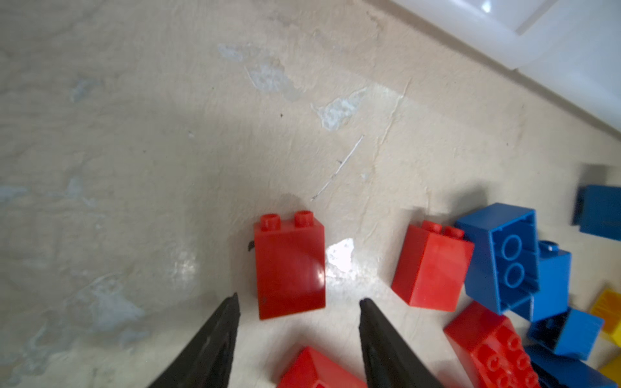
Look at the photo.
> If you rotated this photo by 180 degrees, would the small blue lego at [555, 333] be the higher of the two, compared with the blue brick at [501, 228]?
yes
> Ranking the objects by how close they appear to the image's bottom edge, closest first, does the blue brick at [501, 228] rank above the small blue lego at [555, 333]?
no
